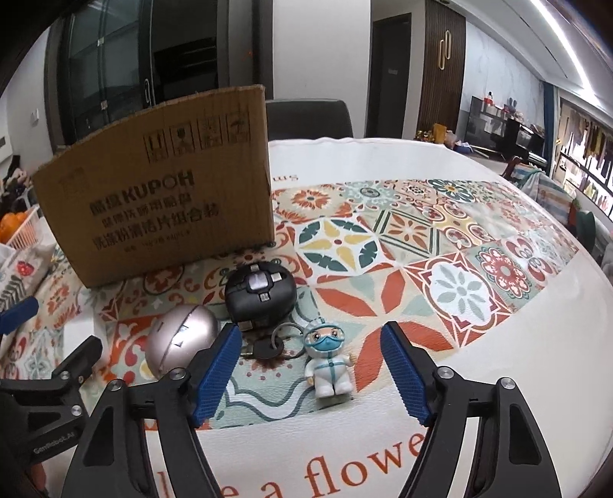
Checking: how far is the spot at column 179, row 251 from my camera right now? A rough figure will do.
=> around 8 inches
In this photo, does the brown cardboard box at column 161, row 192 lie less than 10 inches from the point the shot was taken from?
=> yes
Any idea how far the blue mask at column 325, row 344 is from the brown cardboard box at column 161, row 192? A rough figure will do.
=> around 6 inches
Determine whether the blue mask at column 325, row 344 is positioned at a distance of less than 9.1 inches from the camera.
=> yes
How far is the spot at column 268, row 264 from where the picture was taken? A rough figure will do.
=> around 7 inches
What is the direct line distance between the dark chair at column 310, row 119 and the spot at column 268, row 264? A rough figure will do.
=> around 27 inches
Compute the norm of the vector from the spot at column 137, row 308 to the spot at column 153, row 290. A rough figure will do.
=> around 1 inch
Judge whether the spot at column 458, row 176 lies more than 9 inches away from the camera.
=> yes
